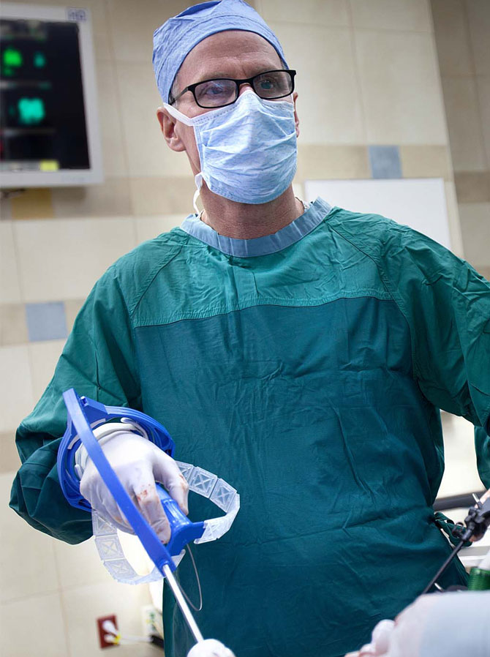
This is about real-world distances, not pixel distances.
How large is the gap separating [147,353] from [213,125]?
43cm

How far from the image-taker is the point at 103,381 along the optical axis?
3.73 feet

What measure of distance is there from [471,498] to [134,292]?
1.60m

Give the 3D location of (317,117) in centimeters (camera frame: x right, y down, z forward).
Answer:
(29, -86, 298)

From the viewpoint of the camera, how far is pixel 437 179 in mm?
3158

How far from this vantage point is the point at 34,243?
9.41ft

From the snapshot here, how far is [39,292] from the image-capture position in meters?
2.86

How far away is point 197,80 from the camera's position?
1.28 metres

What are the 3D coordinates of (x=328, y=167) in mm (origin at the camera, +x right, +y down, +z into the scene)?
(339, -659, 2992)

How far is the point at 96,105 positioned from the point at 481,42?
6.83 feet

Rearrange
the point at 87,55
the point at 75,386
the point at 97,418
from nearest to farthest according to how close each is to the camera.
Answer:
the point at 97,418
the point at 75,386
the point at 87,55

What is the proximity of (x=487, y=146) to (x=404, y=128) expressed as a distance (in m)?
0.83

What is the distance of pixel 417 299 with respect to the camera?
117 centimetres

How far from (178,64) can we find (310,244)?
1.31 feet

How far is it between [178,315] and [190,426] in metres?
0.19

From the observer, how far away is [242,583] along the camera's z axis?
1.05 metres

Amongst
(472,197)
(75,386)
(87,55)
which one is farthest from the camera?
(472,197)

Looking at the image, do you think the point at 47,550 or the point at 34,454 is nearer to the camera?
the point at 34,454

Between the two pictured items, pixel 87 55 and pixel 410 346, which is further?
pixel 87 55

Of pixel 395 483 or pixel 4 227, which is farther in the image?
pixel 4 227

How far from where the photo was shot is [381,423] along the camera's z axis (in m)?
1.12

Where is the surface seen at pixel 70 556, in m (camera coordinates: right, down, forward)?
(-0.67, 0.87, 2.80)

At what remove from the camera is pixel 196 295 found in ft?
3.95
